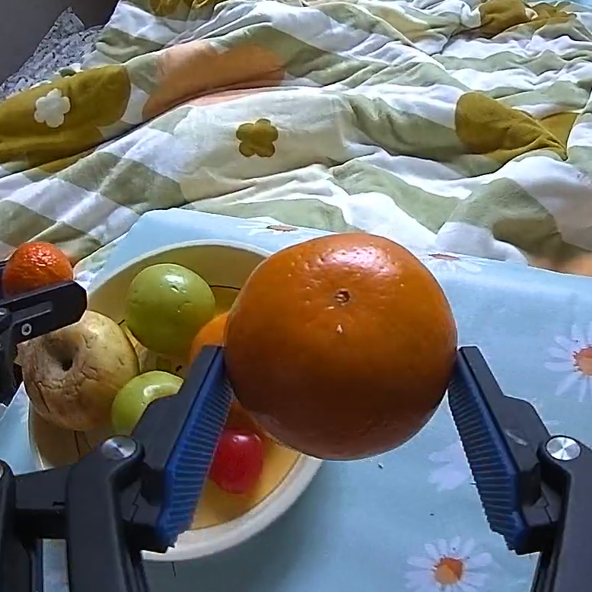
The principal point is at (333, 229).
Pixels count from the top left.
camera frame is x right, y forward, z up. where is the wrinkled brown apple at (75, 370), in centimeters? Answer: -14.0, 21.6, -7.0
